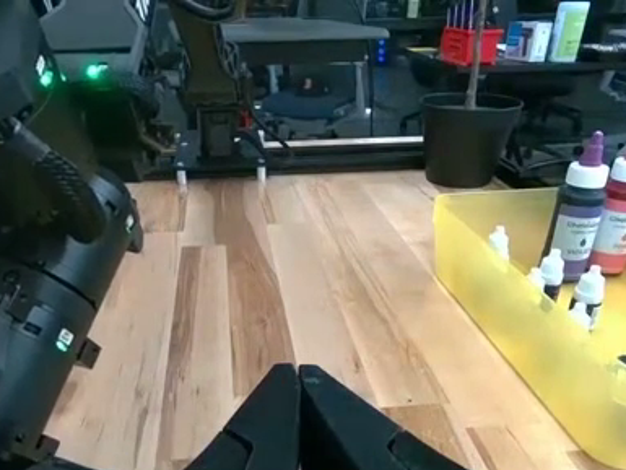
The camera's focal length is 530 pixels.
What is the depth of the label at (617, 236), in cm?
44.2
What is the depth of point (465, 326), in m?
0.395
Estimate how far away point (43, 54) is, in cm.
16.7
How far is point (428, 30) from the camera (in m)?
3.108
